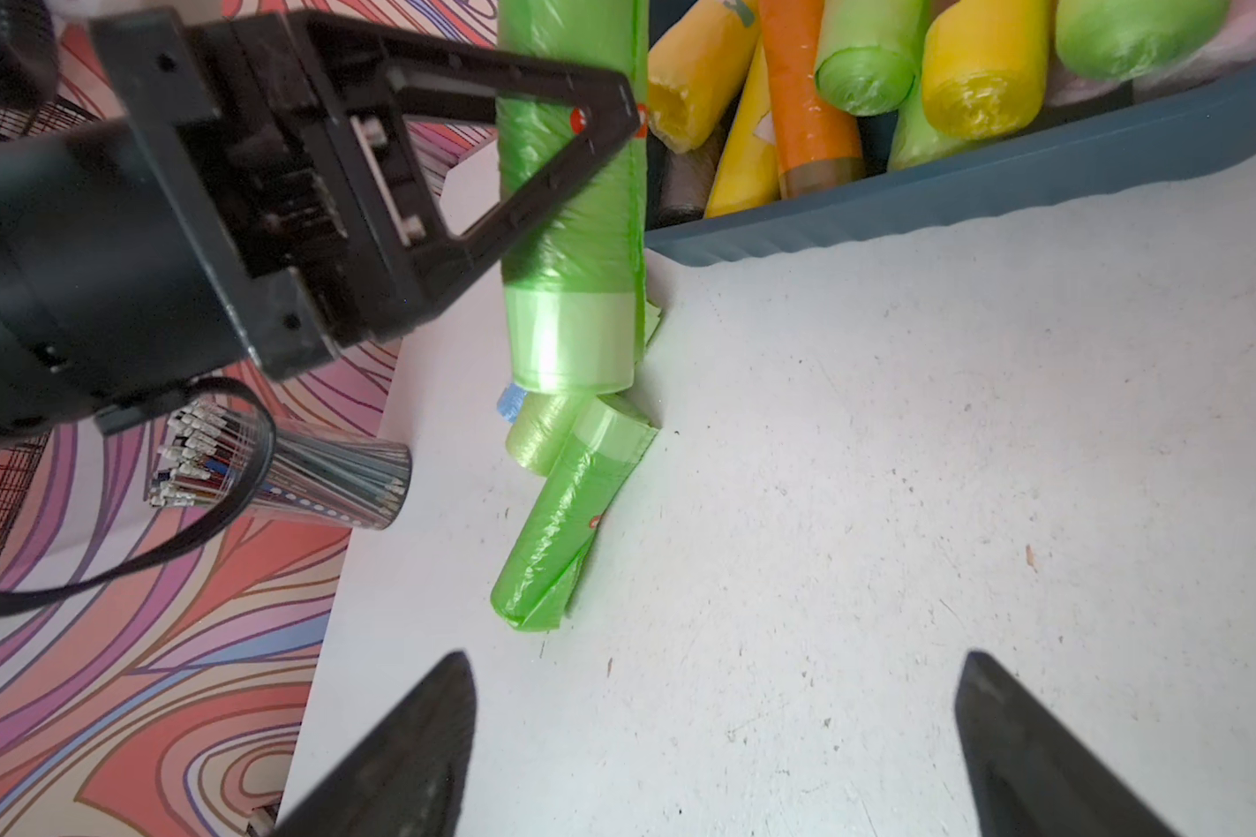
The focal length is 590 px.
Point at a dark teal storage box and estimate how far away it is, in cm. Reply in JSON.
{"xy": [1186, 136], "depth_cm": 19.8}
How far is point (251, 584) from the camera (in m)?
0.629
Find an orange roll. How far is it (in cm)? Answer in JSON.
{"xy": [816, 132], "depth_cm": 30.6}
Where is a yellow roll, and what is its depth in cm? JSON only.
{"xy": [698, 58], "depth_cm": 35.9}
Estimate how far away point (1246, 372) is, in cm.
21.0
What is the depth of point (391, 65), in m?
0.141
